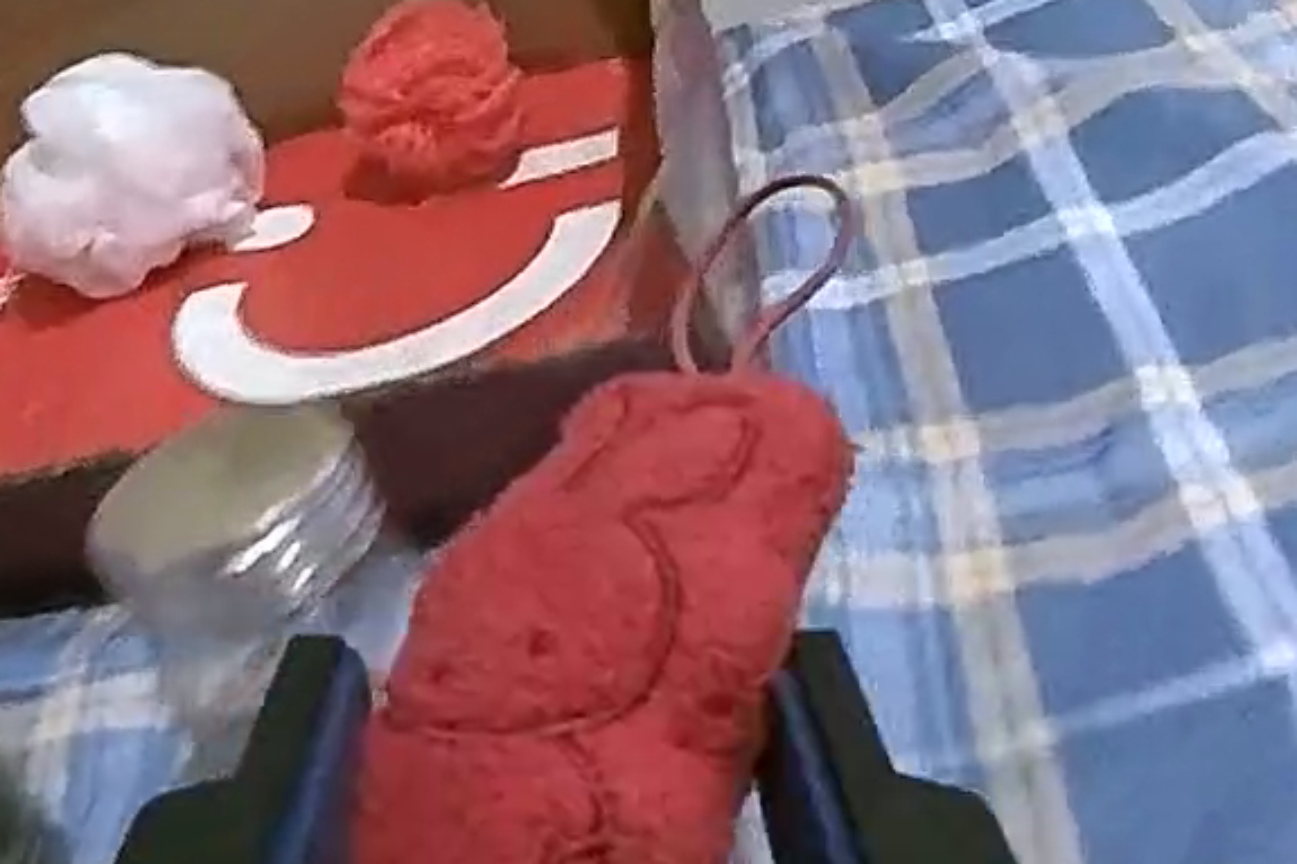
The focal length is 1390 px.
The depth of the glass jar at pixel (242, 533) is 17.5 centimetres.
